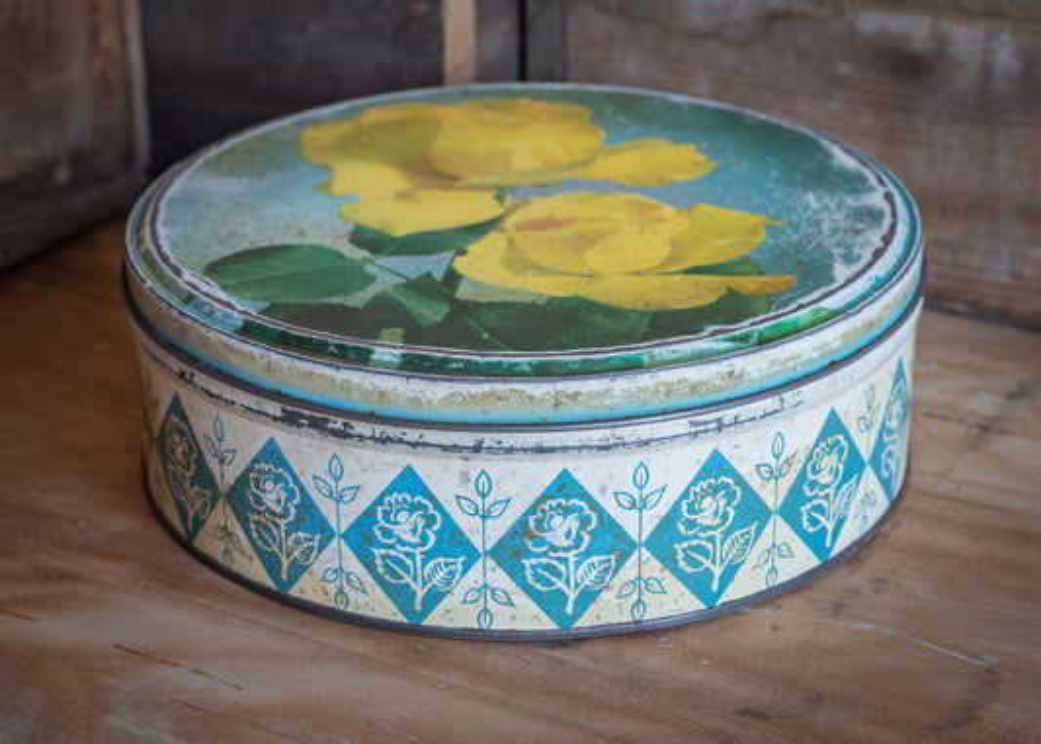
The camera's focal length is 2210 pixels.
(1) Judging by depth only, is the point at (20,166) nearer to the viewer than the tin lid? (yes/no)
Solution: no
(2) I'd like the distance from the camera to the vintage tin at (526,360).
Solution: 56.7 cm
(3) Tell me which of the point at (231,49) and the point at (333,129) is more distant from the lens.
Solution: the point at (231,49)
(4) Tell me the distance from the camera to the point at (625,63).
Solution: 81.1 cm
(5) Estimate how far the vintage tin at (526,360) lies from the tin lid at (526,254) in the physical scene.
Solution: 6.8 cm
(6) Give the 3D distance separating the point at (625,63) and the point at (20,166).
Solution: 22.6 cm
